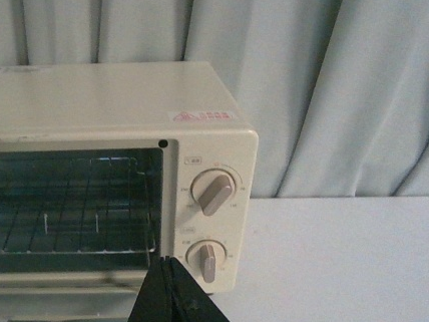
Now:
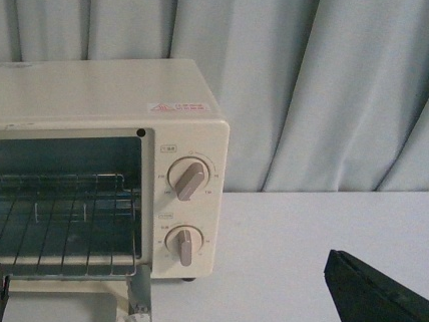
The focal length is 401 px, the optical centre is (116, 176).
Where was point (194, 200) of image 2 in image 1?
[219, 214]
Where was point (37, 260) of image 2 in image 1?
[47, 274]
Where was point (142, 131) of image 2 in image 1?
[165, 142]
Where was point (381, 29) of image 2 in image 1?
[407, 30]
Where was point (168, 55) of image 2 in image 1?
[183, 57]
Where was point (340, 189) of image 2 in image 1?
[357, 194]
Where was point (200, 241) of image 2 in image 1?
[224, 256]
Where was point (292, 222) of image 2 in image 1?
[310, 230]
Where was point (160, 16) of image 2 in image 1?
[174, 17]
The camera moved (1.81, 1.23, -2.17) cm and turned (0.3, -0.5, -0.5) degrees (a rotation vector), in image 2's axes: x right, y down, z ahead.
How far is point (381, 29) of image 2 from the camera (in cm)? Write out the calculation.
Match in image 1: (407, 30)
Lens distortion: small
With the camera's turn undone = (407, 30) rotated by (-0.3, 0.5, 0.5) degrees = (413, 34)
Shift in x = 413 - 381 = 32 px
Pixels from centre = 413 - 116 = 297 px
Depth = (focal length × move right - pixels from centre × move ahead) / shift = (401 × 1.81 - 297 × (-2.17)) / 32 = (725.81 - (-644.49)) / 32 = 1370.3 / 32 = 42.8 cm
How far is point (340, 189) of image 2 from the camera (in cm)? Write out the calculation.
Match in image 1: (357, 194)
Lens distortion: small
With the camera's turn undone = (357, 194) rotated by (-0.3, 0.5, 0.5) degrees = (362, 198)
Shift in x = 362 - 340 = 22 px
Pixels from centre = 362 - 116 = 246 px
Depth = (focal length × move right - pixels from centre × move ahead) / shift = (401 × 1.81 - 246 × (-2.17)) / 22 = (725.81 - (-533.82)) / 22 = 1259.63 / 22 = 57.3 cm
